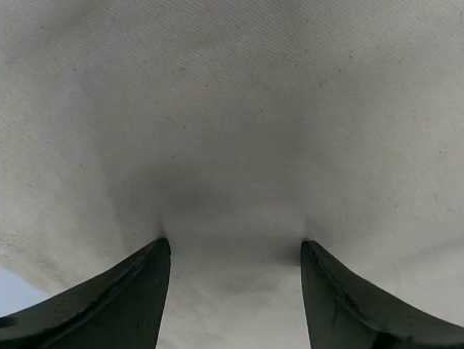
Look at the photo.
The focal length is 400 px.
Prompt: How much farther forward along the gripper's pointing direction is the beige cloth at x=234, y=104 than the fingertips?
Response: 0.9 centimetres

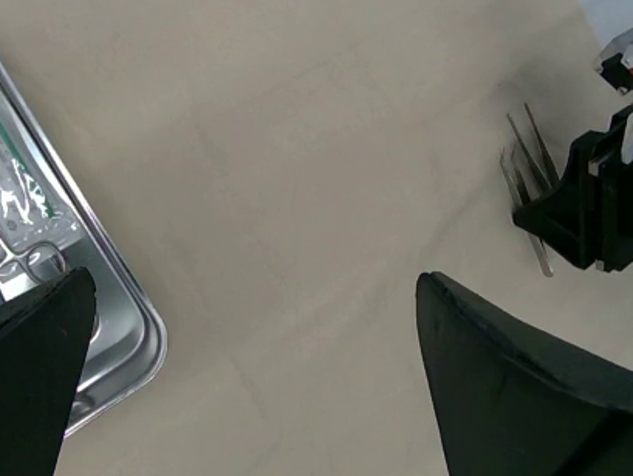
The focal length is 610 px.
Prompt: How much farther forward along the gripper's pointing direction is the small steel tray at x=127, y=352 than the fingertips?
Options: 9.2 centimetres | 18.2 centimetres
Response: 9.2 centimetres

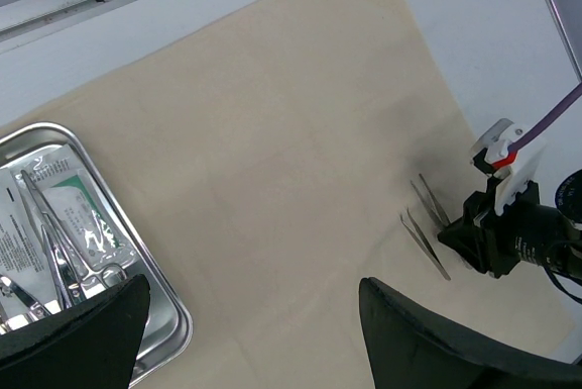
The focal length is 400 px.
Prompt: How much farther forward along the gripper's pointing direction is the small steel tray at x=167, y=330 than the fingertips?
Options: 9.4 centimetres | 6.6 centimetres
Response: 9.4 centimetres

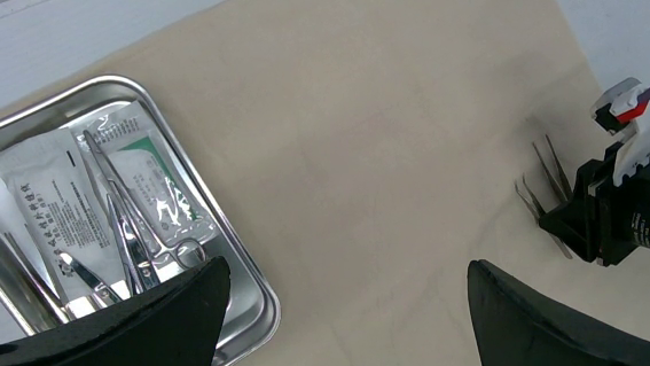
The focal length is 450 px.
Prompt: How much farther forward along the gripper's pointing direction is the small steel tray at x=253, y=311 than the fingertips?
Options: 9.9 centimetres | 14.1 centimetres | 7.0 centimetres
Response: 9.9 centimetres

